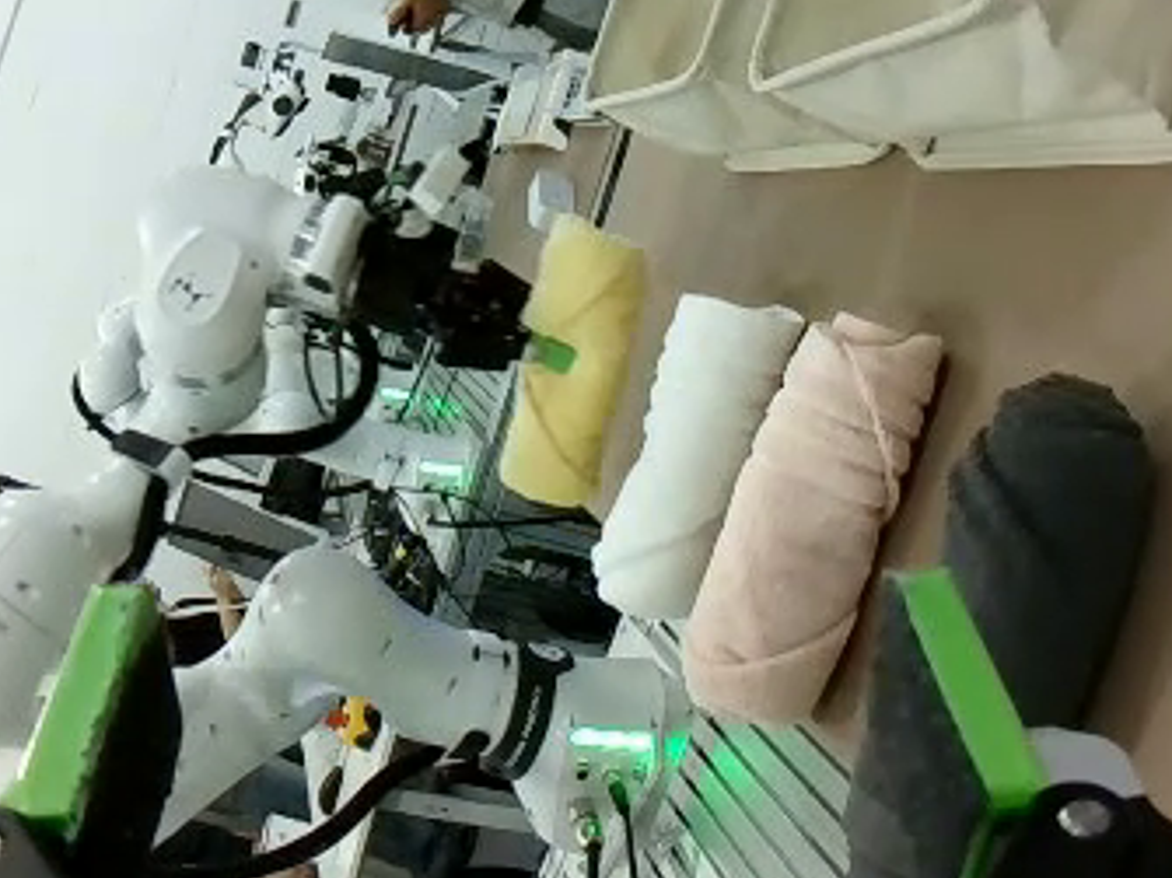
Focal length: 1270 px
the cream-pink towel near column 820, row 477 width ... 0.076 m
approx. length of the cream-pink towel near column 820, row 477 ... 0.212 m
range the dark grey towel near column 1047, row 529 to the cream-pink towel near column 820, row 477 ... 0.194 m
the cream-pink towel near column 820, row 477 distance from lens ... 0.619 m
